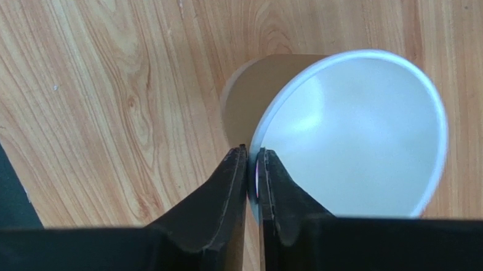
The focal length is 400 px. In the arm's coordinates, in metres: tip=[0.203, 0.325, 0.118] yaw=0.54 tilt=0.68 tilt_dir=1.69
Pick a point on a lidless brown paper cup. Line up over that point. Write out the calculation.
Lidless brown paper cup: at (352, 133)
Going straight down, the gripper lands at: (199, 98)
Error right in the image ≈ 0.058 m
Error up in the image ≈ -0.004 m
Image right, in the arm's axes = (cos(yaw), sin(yaw)) = (cos(0.54), sin(0.54)) = (0.858, 0.514)
Image up, in the arm's axes = (-sin(yaw), cos(yaw)) = (-0.514, 0.858)
Move = error right · image right + error up · image up = 0.058 · (0.858, 0.514) + (-0.004) · (-0.514, 0.858) = (0.052, 0.026) m
New position = tip + move = (0.203, 0.325) + (0.052, 0.026) = (0.255, 0.351) m
Distance to move = √(0.052² + 0.026²) = 0.058 m
Lined up before moving (within 0.02 m)? 0.058 ≥ 0.02, so no
